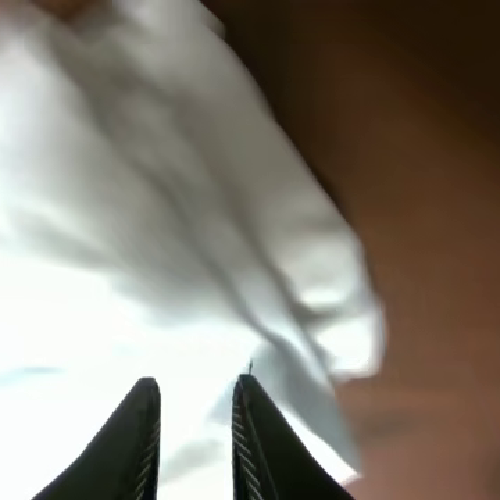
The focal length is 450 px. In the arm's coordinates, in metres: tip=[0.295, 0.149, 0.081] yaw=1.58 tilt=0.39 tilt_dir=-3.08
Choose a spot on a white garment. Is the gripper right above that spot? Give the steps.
White garment: pixel (52, 227)
Where the gripper would land: (203, 324)
Gap right in the picture ~ -0.062 m
Gap up in the picture ~ 0.040 m
Picture right, in the arm's axes = (cos(yaw), sin(yaw)) = (cos(1.58), sin(1.58)) = (-0.009, 1.000)
Picture up, in the arm's axes = (-sin(yaw), cos(yaw)) = (-1.000, -0.009)
Move = gap right * picture right + gap up * picture up = -0.062 * (-0.009, 1.000) + 0.040 * (-1.000, -0.009) = (-0.039, -0.062) m
New position = tip + move = (0.295, 0.149) + (-0.039, -0.062) = (0.256, 0.087) m
Distance to move = sqrt((-0.039)**2 + (-0.062)**2) = 0.073 m
Lined up (within 0.02 m)? 0.073 >= 0.02, so no
